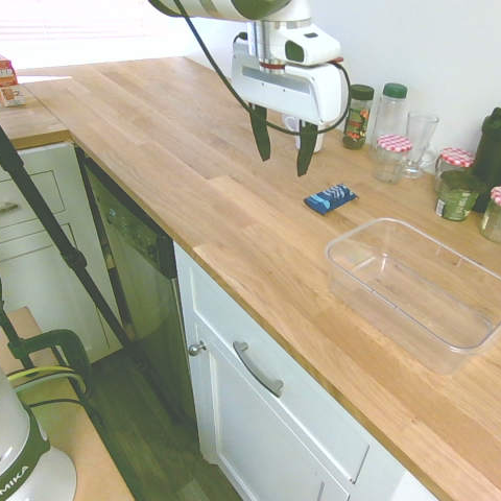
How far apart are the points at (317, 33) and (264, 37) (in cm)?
7.0
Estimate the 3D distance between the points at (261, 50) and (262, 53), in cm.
0.4
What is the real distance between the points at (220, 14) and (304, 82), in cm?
13.6
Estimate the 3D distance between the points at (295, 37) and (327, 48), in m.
0.042
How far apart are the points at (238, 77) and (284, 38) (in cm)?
14.0
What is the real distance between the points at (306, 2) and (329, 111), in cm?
13.5
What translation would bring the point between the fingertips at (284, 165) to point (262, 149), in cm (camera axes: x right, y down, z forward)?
-3.7, -2.7, 0.3
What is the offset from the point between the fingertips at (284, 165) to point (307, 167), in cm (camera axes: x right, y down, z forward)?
3.9, 1.0, -3.2
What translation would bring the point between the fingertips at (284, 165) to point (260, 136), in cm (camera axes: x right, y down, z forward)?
-3.9, -4.6, -0.9
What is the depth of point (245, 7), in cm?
43.7
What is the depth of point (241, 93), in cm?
64.3
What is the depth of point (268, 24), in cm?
51.7
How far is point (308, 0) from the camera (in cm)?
52.1
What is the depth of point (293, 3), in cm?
50.4
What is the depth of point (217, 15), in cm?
47.0
